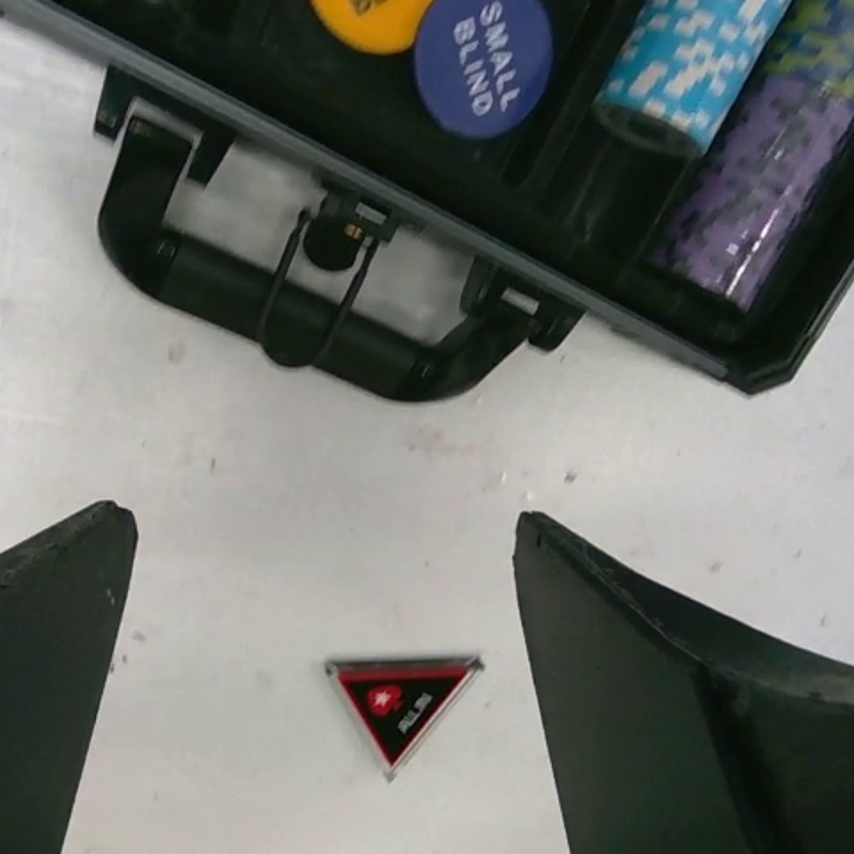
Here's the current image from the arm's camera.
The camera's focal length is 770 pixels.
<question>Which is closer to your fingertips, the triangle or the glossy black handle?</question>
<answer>The glossy black handle</answer>
